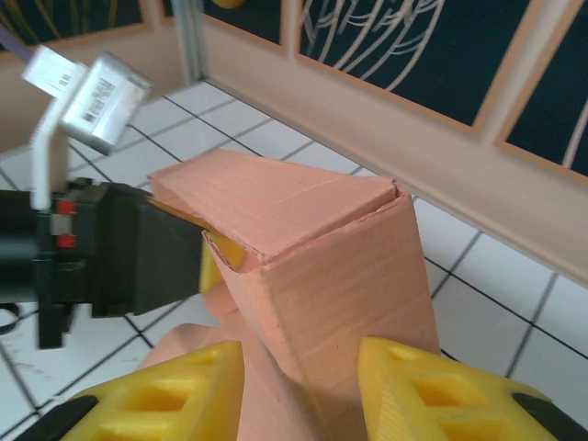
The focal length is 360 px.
the depth at the surface at 84,83?
a) 42 mm
b) 21 mm
c) 160 mm
d) 82 mm
-> c)
Which one's further back, the surface at 284,109 or the surface at 376,84?
a) the surface at 376,84
b) the surface at 284,109
-> b)
How much distance lies between the surface at 284,109 and the surface at 84,83, point to point?
a) 822 mm
b) 376 mm
c) 556 mm
d) 1215 mm
-> c)
How far away from the viewer does the surface at 494,52 sit?
a) 411 mm
b) 811 mm
-> a)
